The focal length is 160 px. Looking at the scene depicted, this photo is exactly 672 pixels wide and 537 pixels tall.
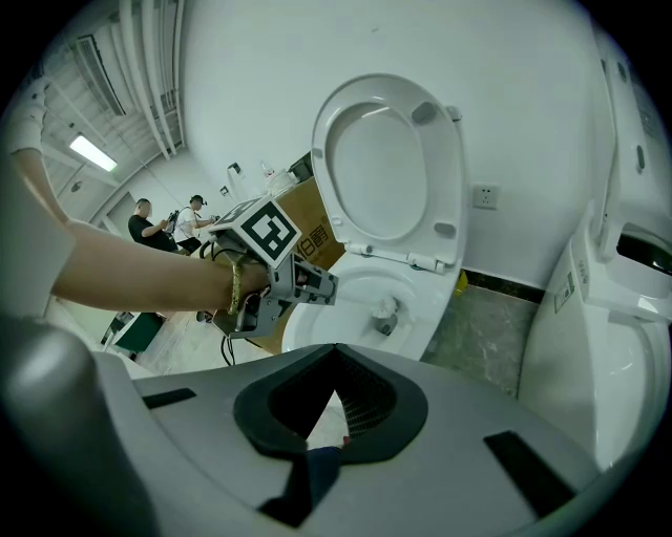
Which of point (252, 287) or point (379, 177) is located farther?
point (379, 177)

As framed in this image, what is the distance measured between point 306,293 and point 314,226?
1.591 ft

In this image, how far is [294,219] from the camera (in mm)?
603

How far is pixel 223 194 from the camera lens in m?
2.352

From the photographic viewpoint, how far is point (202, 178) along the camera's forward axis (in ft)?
8.362

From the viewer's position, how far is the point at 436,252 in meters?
0.306

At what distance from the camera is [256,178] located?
1.253 m

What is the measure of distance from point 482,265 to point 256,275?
0.806 metres

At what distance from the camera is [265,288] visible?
6.85 inches

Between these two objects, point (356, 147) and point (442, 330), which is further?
point (442, 330)

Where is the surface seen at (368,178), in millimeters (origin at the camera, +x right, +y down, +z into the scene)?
(74, -200, 326)

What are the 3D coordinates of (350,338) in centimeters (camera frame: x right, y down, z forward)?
(4.9, 23.2, 49.5)

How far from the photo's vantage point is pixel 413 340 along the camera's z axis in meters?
0.278

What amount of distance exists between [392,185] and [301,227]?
1.382 feet

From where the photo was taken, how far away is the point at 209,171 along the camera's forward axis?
6.791 feet

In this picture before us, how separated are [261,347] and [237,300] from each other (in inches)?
24.03

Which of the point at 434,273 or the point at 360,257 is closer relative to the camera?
the point at 434,273

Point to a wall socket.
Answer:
(484,195)
